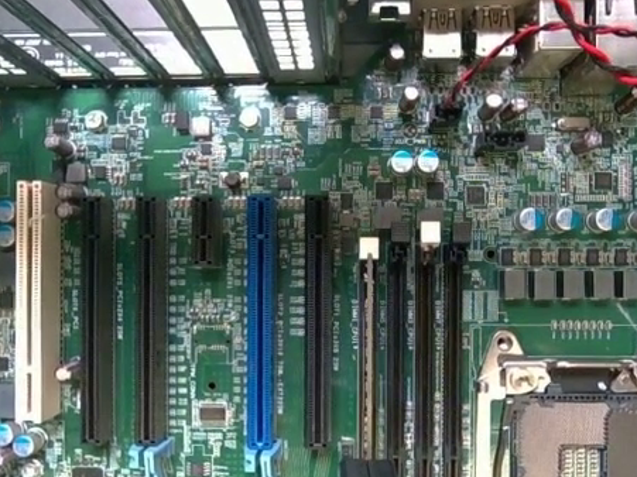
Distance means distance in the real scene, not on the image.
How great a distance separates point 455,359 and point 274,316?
0.067 m

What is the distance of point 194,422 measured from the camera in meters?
0.204

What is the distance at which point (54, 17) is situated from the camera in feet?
0.531

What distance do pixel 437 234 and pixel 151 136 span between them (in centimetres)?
11.2

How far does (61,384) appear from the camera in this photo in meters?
0.206

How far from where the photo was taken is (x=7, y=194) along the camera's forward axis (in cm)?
21.2

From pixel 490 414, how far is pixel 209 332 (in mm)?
107

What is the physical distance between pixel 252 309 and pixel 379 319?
0.151 feet

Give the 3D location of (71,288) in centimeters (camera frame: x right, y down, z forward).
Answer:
(-9.3, 1.9, 20.9)

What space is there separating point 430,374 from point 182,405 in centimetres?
9.2

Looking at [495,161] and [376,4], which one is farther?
[495,161]

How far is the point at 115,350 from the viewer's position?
206 millimetres

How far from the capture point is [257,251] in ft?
0.647

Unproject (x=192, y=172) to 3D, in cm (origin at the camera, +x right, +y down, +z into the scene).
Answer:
(-4.7, -2.4, 21.0)

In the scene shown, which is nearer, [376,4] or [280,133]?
[376,4]

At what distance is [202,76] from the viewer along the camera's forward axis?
0.678 ft

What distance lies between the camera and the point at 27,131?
0.213 meters

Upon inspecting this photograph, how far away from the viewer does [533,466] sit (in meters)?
0.195

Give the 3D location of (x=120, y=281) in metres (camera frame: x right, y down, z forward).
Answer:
(-0.074, 0.016, 0.208)

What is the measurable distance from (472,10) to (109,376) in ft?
0.603
